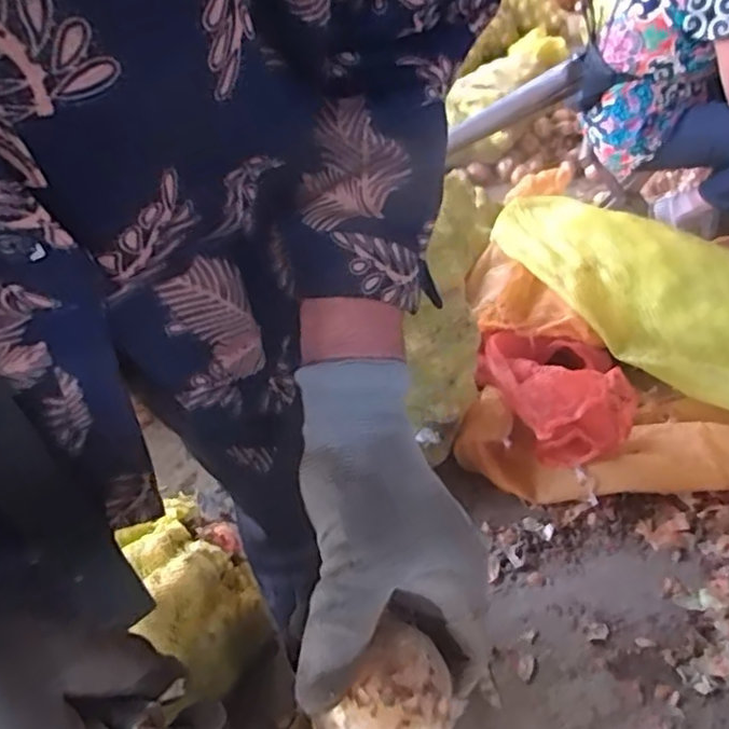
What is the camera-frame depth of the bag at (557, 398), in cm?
121.8
